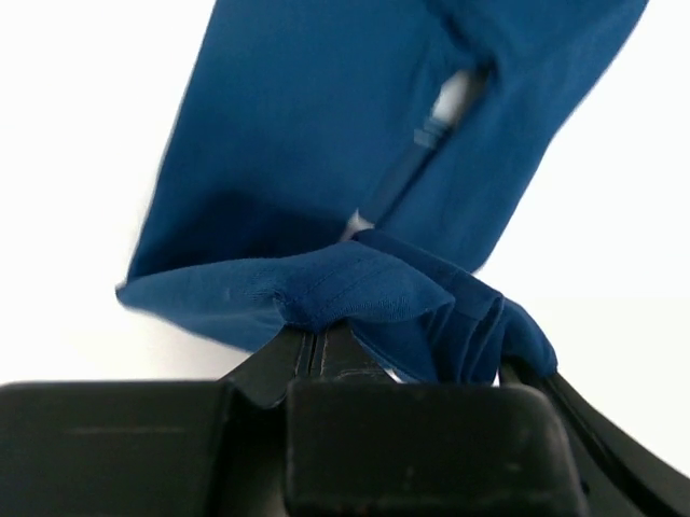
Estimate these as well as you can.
The cloth near column 356, row 285 sits 131 mm from the camera.
The surface at column 519, row 366 sits 163 mm from the camera.
The surface at column 584, row 343 sits 364 mm from the camera.
